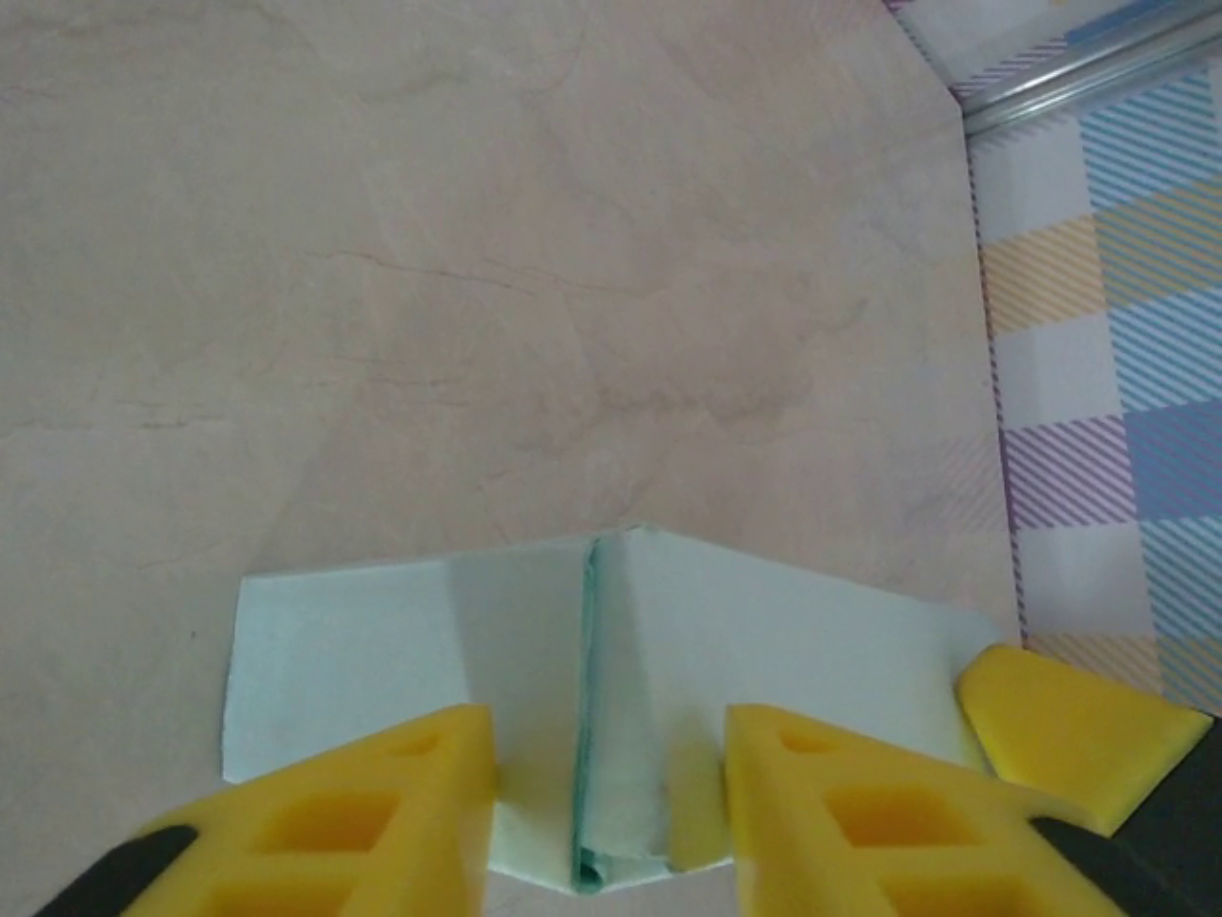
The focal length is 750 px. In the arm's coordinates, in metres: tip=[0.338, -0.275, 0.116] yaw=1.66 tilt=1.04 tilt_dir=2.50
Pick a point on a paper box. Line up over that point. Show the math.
Paper box: at (821, 650)
Where the gripper would land: (606, 744)
Offset right in the picture ≈ 0.049 m
Offset up in the picture ≈ 0.011 m
Picture right, in the arm's axes = (cos(yaw), sin(yaw)) = (cos(1.66), sin(1.66)) = (-0.089, 0.996)
Picture up, in the arm's axes = (-sin(yaw), cos(yaw)) = (-0.996, -0.089)
Move = offset right · picture right + offset up · picture up = 0.049 · (-0.089, 0.996) + 0.011 · (-0.996, -0.089) = (-0.015, 0.048) m
New position = tip + move = (0.338, -0.275) + (-0.015, 0.048) = (0.323, -0.227) m
Length of the move = √((-0.015)² + 0.048²) = 0.050 m
Lined up already (within 0.02 m)? 0.050 ≥ 0.02, so no
